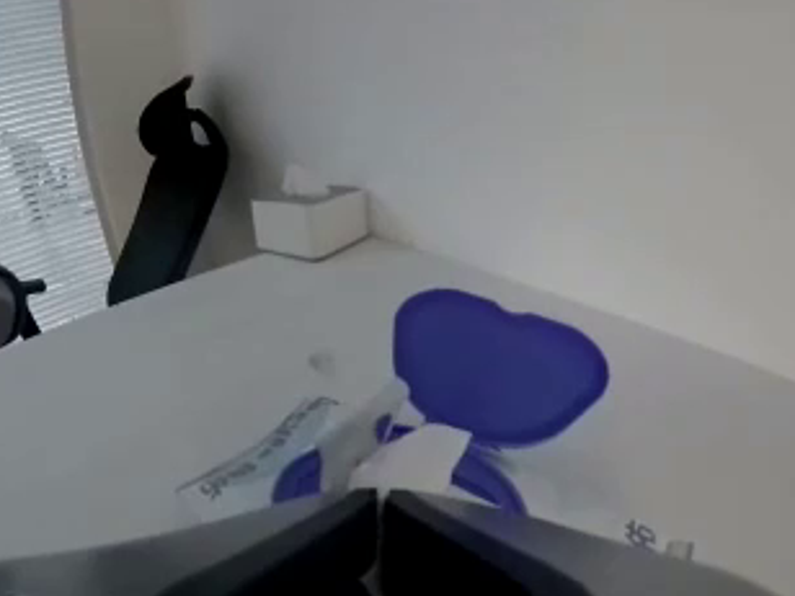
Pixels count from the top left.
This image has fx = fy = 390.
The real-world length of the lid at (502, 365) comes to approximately 4 inches.
